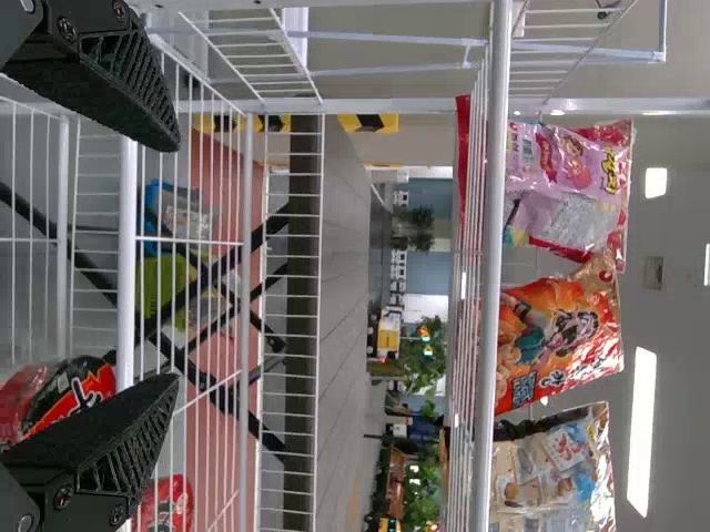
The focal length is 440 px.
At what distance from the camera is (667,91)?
146.5 centimetres

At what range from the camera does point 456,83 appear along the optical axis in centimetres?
155.1

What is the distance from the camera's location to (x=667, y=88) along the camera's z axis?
57.65 inches

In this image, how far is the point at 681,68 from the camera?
4.765 ft

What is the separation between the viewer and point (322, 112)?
1.843 ft

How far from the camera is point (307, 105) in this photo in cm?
55.4
